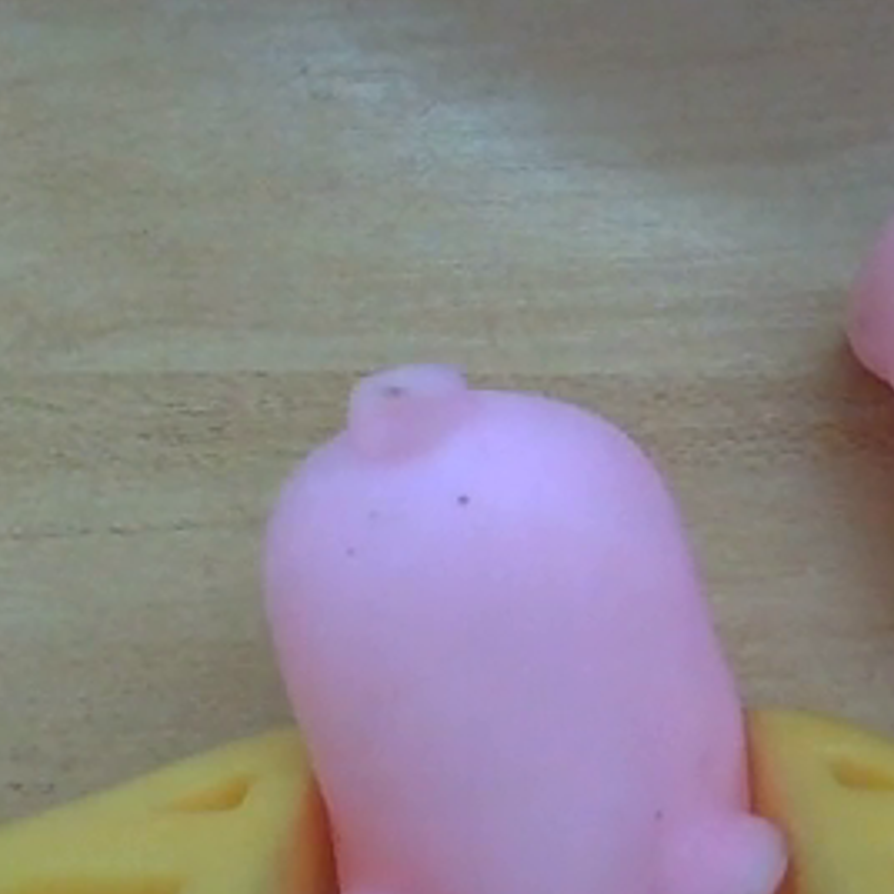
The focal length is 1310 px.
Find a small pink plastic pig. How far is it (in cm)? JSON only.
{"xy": [508, 682], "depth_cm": 7.3}
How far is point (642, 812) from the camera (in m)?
0.075
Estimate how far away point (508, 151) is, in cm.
12.2
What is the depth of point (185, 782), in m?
0.080
